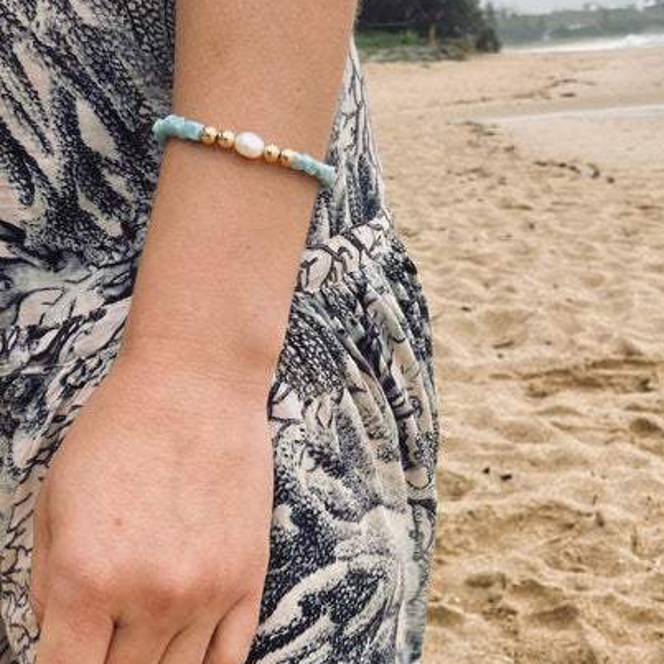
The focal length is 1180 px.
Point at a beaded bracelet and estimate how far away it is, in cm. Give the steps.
Location: (243, 147)
Edge pixels: (155, 122), (336, 173)
Size in pixels = √((336 - 155)² + (173 - 122)²) = 188 px
True size ≈ 6.3 cm
Distance = focal length × true size / size in pixels = 1180 × 6.3 / 188 = 39.5 cm
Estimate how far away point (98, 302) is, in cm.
45.1
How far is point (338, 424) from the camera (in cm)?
47.0
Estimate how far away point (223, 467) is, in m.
0.395
